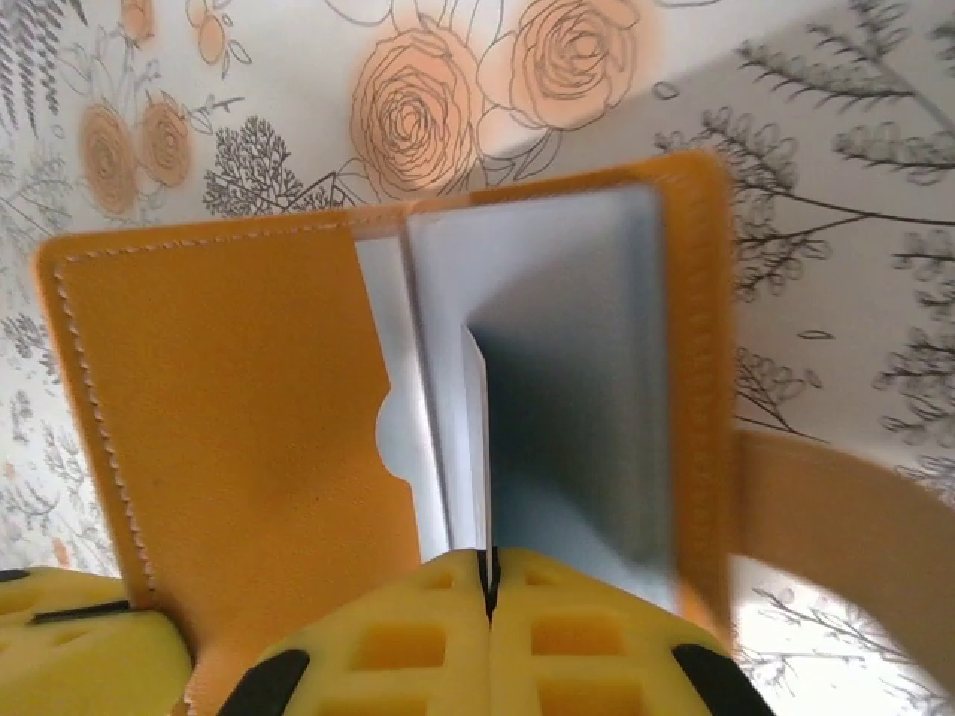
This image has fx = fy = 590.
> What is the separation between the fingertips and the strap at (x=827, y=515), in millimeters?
63
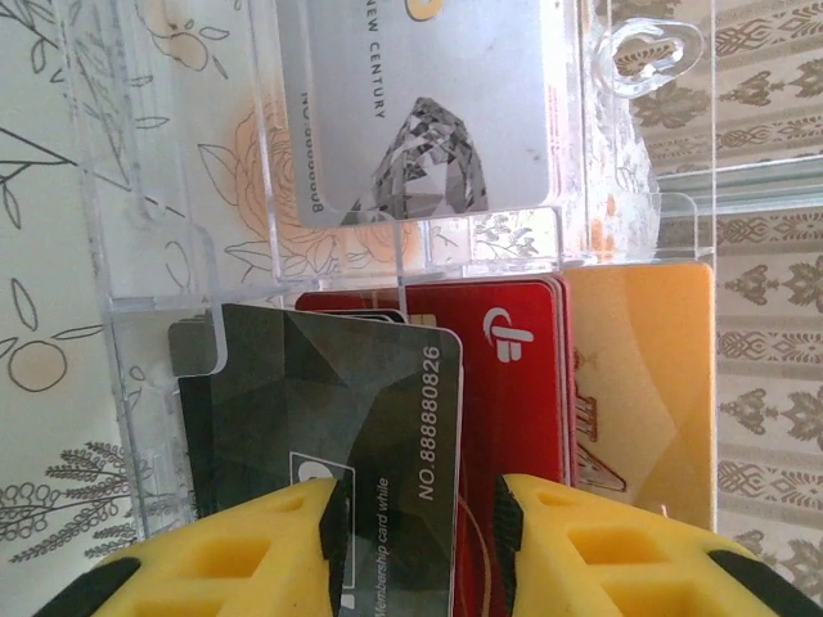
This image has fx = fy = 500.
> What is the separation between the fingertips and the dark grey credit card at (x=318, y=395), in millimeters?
27
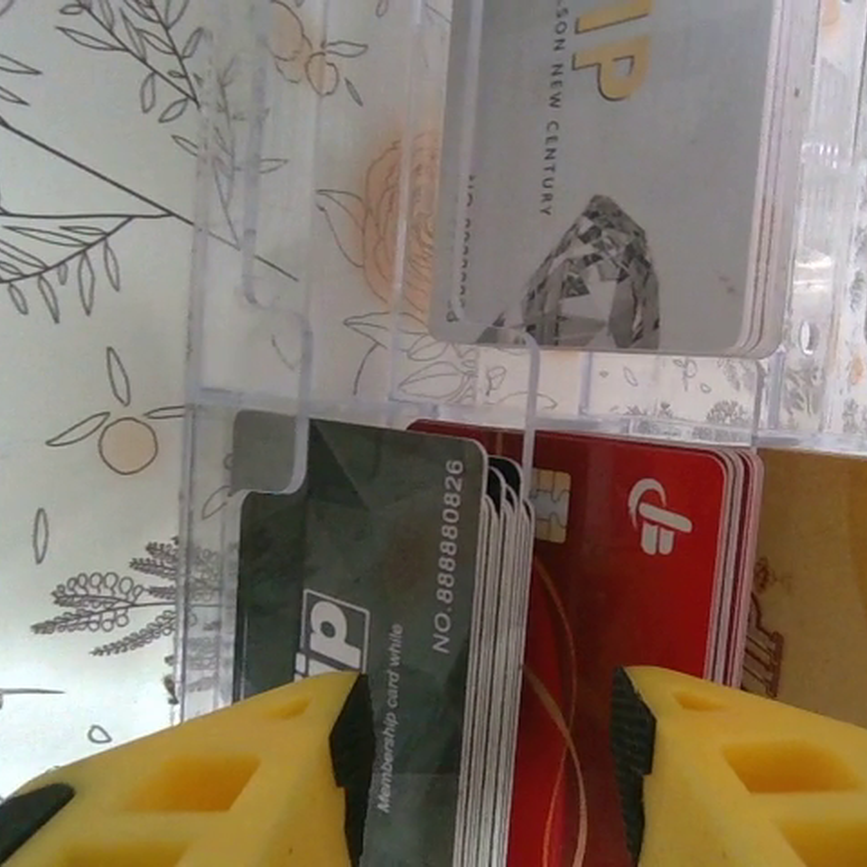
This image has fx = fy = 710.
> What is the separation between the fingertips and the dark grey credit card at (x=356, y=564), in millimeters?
29
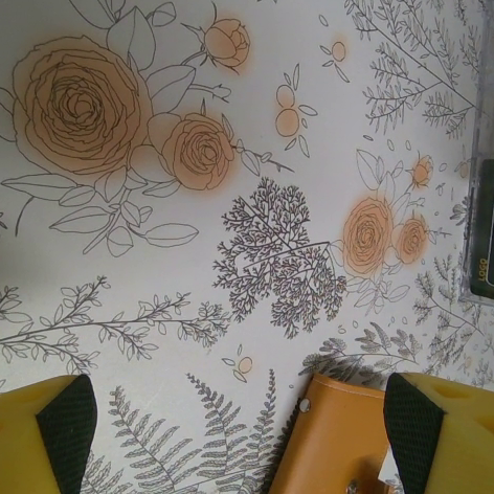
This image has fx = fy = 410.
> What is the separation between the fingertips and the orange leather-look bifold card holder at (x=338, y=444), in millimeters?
134
